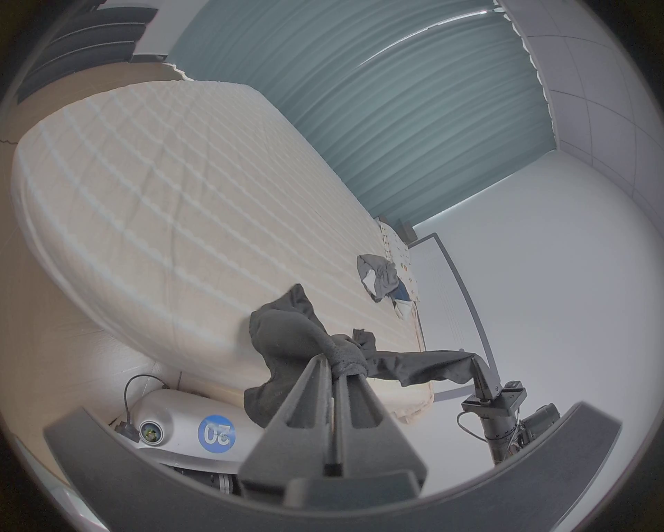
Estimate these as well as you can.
<question>How far away from the viewer does point (x=186, y=172) sit in centimeters? Answer in JSON.</question>
<answer>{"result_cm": 32.3}</answer>
<question>Need depth of point (x=425, y=124) from the camera. Measure in centimeters. Answer in JSON.</question>
<answer>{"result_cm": 122.8}</answer>
<question>checking depth order, point (x=319, y=104) or point (x=229, y=159) nearer the camera? Answer in JSON.</question>
<answer>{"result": "point (x=229, y=159)"}</answer>
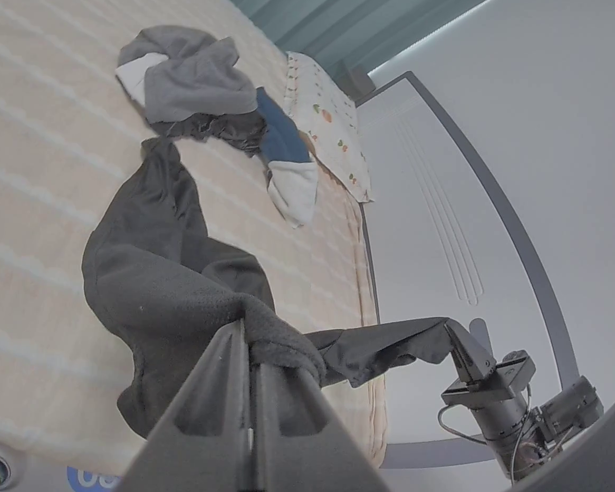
<question>How far away from the viewer does point (x=388, y=167) sit in centimeters? Answer in JSON.</question>
<answer>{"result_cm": 98.9}</answer>
<question>Need depth of point (x=250, y=192) from the camera. Measure in centimeters. Answer in JSON.</question>
<answer>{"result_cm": 51.7}</answer>
<question>checking depth order, point (x=402, y=151) or point (x=284, y=259) nearer the camera? Answer in JSON.</question>
<answer>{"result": "point (x=284, y=259)"}</answer>
